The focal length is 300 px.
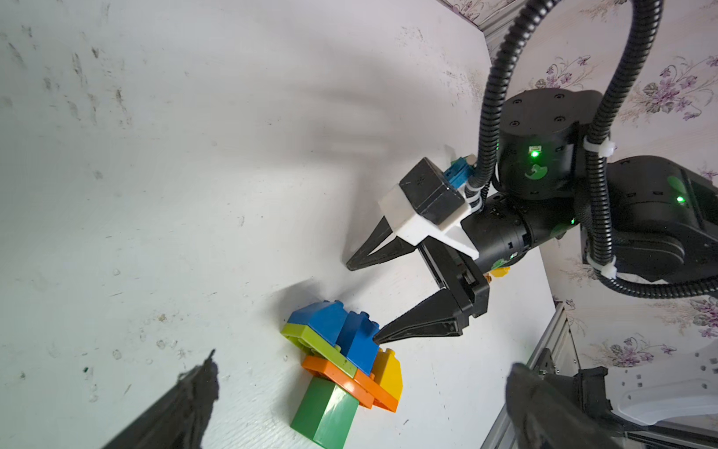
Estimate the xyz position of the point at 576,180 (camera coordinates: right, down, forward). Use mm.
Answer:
(151, -29, 204)

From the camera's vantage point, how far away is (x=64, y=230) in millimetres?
170

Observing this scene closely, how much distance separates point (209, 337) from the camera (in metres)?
0.213

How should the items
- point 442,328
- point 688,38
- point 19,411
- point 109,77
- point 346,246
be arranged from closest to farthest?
point 19,411 → point 109,77 → point 442,328 → point 346,246 → point 688,38

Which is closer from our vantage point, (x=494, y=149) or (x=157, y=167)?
(x=494, y=149)

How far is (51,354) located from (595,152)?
12.91 inches

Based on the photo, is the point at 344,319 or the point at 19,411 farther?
the point at 344,319

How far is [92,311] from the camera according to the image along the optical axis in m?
0.173

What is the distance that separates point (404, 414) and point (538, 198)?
25.5cm

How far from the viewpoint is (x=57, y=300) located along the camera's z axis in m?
0.165

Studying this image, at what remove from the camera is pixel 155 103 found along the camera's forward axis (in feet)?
0.693

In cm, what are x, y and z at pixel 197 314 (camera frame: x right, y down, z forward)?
(-11.3, 5.8, 20.9)

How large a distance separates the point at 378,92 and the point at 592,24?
2.131 feet

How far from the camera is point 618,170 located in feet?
0.688

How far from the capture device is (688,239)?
0.623 ft

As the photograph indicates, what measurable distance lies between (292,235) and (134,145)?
13.1 centimetres

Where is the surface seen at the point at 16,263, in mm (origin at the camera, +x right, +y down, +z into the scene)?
(-180, 19, 156)

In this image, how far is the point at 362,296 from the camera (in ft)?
1.044

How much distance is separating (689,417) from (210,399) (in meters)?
0.614

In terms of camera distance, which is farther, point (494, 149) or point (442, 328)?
point (442, 328)

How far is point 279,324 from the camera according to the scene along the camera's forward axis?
25.0 cm

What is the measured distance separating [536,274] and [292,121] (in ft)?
2.225

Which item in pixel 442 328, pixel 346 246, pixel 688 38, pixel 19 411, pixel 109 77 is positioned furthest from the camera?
pixel 688 38
